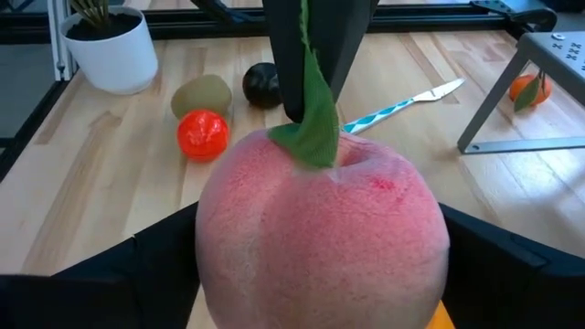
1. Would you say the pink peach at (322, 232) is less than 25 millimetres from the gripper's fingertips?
No
